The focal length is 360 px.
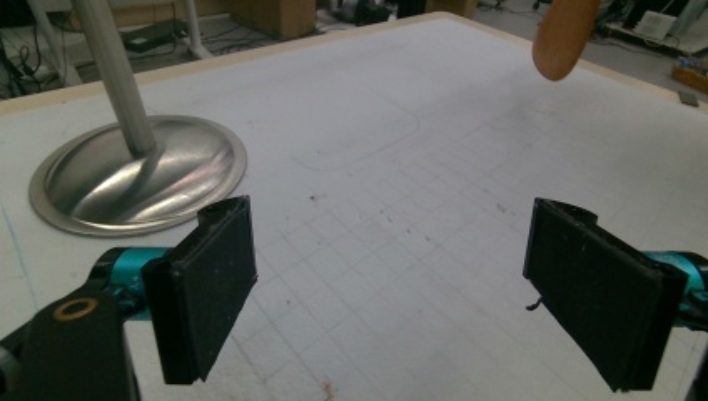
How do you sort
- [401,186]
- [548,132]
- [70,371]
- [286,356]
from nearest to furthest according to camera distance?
1. [70,371]
2. [286,356]
3. [401,186]
4. [548,132]

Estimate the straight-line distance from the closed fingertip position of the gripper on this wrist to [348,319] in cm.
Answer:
11.0

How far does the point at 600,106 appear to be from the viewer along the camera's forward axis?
1.471 feet

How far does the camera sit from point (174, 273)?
64 mm

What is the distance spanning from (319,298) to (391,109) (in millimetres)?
240

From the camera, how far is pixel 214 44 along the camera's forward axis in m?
1.989

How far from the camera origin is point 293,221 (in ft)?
0.841

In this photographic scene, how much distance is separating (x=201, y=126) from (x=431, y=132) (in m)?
0.216

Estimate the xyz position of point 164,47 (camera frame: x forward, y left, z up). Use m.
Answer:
(1.896, 1.000, 0.806)

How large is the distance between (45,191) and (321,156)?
20.0 centimetres

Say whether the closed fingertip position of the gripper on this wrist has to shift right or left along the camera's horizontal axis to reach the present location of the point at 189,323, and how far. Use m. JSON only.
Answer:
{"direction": "left", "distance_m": 0.040}

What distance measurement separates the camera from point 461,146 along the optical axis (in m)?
0.347

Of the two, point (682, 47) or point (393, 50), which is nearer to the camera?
point (393, 50)

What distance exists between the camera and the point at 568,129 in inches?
15.51

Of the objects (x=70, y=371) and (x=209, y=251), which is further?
(x=209, y=251)

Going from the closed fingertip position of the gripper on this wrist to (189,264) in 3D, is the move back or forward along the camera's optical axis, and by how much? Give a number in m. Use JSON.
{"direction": "back", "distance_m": 0.047}

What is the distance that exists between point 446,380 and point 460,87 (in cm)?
35.8

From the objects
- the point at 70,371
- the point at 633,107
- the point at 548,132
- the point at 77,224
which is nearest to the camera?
the point at 70,371

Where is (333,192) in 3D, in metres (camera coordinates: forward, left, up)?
(0.283, 0.016, 0.006)

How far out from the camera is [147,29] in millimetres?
1929

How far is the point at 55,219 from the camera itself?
0.234 meters

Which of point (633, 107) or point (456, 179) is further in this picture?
point (633, 107)

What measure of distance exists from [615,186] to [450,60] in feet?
0.913

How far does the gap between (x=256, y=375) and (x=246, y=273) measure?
11.2cm

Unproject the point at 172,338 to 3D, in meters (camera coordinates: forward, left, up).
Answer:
(0.066, 0.033, -0.025)

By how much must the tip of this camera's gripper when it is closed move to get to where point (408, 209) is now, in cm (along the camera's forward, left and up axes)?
(16.2, -3.1, 0.1)

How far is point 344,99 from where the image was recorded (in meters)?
0.395
